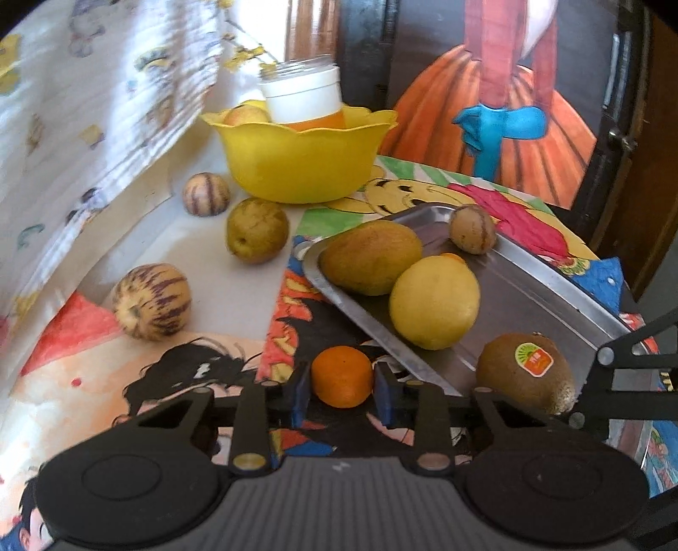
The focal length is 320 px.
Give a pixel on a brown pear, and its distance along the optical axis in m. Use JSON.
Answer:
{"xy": [256, 231], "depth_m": 0.222}

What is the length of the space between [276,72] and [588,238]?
3.344ft

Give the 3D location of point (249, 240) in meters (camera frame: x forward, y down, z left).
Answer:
(0.222, -0.039, 0.068)

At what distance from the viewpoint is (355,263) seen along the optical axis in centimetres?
20.6

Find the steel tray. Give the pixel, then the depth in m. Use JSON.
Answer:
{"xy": [551, 288], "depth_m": 0.255}

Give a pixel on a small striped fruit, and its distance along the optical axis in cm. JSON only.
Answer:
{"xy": [473, 229], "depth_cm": 26.6}

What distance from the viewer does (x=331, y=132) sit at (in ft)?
0.80

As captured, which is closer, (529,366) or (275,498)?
(275,498)

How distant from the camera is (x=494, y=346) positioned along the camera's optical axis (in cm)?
15.8

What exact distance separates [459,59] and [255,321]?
68.7 cm

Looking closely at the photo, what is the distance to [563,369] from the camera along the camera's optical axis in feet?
0.43

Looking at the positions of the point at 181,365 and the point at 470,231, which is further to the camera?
the point at 470,231

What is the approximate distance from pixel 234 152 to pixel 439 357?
0.865 feet

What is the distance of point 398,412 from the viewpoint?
0.11 metres

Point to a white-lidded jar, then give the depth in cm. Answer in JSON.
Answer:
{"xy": [303, 96], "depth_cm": 25.8}

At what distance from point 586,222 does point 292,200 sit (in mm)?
932

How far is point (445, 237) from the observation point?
301mm

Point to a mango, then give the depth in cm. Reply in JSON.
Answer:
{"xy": [370, 256], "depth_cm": 20.2}

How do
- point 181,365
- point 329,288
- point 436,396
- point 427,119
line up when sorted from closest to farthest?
point 436,396, point 181,365, point 329,288, point 427,119

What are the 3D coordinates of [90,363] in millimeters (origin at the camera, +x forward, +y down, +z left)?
(153, 45, 164)

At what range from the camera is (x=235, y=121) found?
0.28m

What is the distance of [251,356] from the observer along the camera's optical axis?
182mm

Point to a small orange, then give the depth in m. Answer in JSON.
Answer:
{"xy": [342, 377], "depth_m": 0.150}
